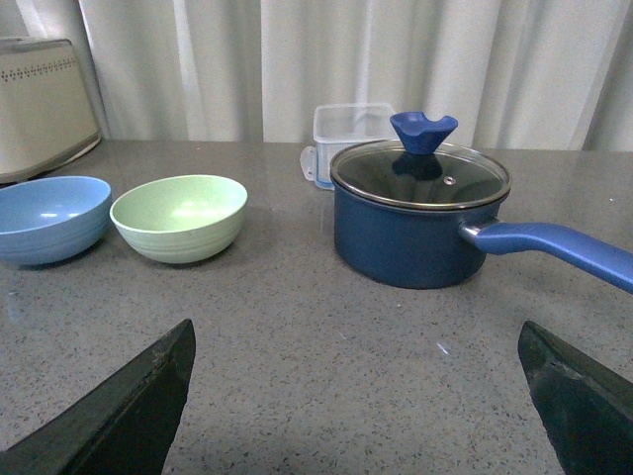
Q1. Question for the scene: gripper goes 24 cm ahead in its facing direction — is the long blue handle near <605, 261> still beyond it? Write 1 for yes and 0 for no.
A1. 0

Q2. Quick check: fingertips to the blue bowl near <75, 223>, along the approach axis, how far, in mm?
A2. About 254 mm along the axis.

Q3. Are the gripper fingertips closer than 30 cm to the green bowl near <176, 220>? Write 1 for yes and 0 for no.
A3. 0

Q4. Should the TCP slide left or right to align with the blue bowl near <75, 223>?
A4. For the blue bowl near <75, 223>, it's left.

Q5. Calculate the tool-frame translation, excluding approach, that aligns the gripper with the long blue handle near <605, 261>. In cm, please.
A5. Move the gripper 16.6 cm to the right and 5.8 cm down.

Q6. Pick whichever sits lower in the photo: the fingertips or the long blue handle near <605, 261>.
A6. In the photo, the fingertips appear lower than the long blue handle near <605, 261>.

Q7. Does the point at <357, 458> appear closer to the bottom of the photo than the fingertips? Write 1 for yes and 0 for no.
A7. 1.

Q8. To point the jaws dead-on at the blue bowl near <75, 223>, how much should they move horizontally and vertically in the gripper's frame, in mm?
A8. To center the blue bowl near <75, 223> on the tool axis, the gripper moves 238 mm to the left and 101 mm down.

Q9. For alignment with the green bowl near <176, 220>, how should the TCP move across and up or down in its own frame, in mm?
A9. Aligning the claw with the green bowl near <176, 220> in the tool frame takes 169 mm to the left and 133 mm down.

